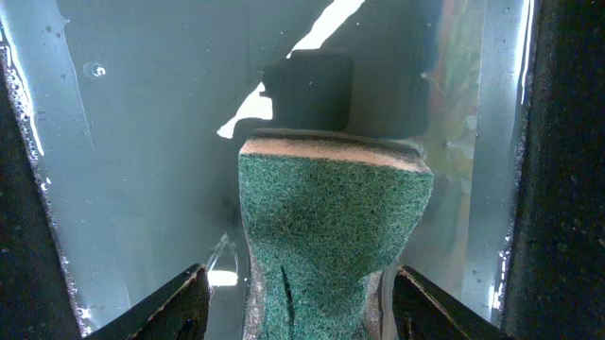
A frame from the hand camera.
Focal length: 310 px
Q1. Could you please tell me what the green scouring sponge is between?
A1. The two dark gripper fingers

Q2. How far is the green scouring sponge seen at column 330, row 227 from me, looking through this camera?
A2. 8.4 centimetres

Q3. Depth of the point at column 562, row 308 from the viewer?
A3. 9.4 centimetres

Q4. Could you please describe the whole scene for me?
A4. A green scouring sponge with a peach-coloured layer sits between two dark gripper fingers near the bottom of the view. Behind it is a smooth, shiny grey surface with bright reflections and what look like water drops. Dark, speckled areas border the grey surface on the left and right.

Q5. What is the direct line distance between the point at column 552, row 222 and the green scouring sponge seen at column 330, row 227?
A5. 7.1 centimetres

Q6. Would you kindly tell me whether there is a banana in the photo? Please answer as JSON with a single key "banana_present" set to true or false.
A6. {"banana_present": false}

